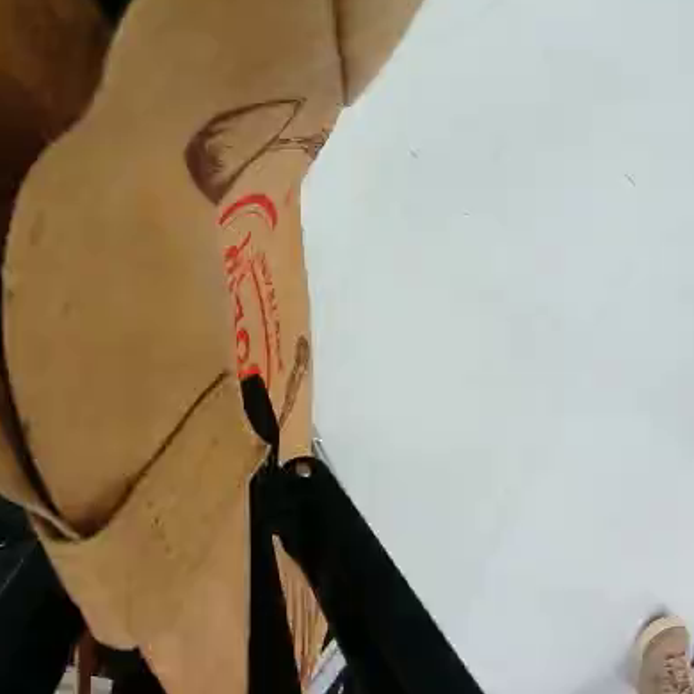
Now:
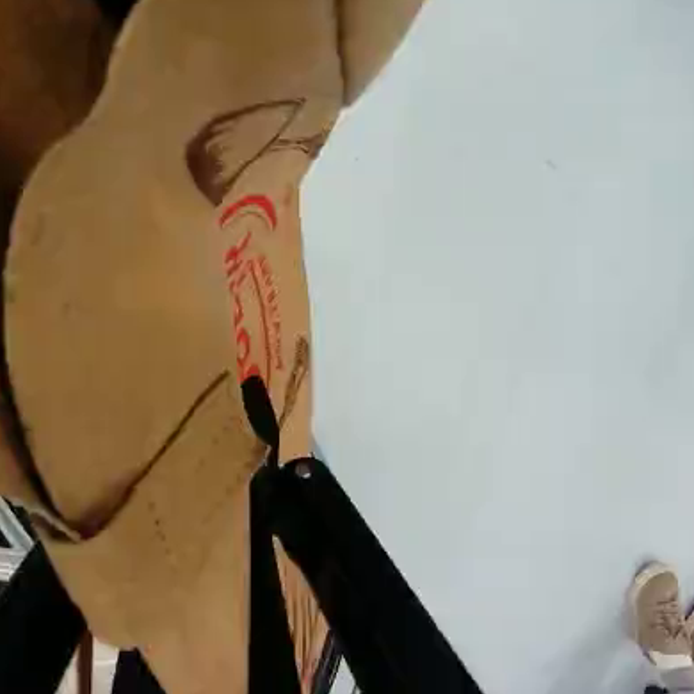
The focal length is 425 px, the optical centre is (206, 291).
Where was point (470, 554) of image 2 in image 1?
[479, 595]
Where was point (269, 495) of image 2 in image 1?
on the gripper
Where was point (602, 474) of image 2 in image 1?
[630, 522]
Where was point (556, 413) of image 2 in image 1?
[593, 456]
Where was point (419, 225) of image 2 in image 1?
[475, 236]
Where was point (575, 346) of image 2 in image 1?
[626, 385]
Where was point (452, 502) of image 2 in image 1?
[468, 541]
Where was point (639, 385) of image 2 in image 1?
[685, 432]
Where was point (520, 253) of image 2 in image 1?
[584, 278]
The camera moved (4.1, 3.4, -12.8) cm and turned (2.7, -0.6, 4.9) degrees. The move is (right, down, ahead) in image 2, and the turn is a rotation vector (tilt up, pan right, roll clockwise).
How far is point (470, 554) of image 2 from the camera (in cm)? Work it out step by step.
Same point in image 1: (479, 595)
Lens distortion: small
With the camera's turn undone = (479, 595) rotated by (-2.7, 0.6, -4.9) degrees = (522, 603)
Shift in x = 522 − 470 = 52 px
Pixels from centre = 522 − 206 = 316 px
Depth = (focal length × move right − pixels from centre × move ahead) / shift = (425 × 4.1 − 316 × (-12.8)) / 52 = (1742.5 − (-4044.8)) / 52 = 5787.3 / 52 = 111.3 cm
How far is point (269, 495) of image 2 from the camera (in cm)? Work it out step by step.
Same point in image 1: it moves with the camera, so can't triangulate
Estimated depth ≈ 12.1 cm
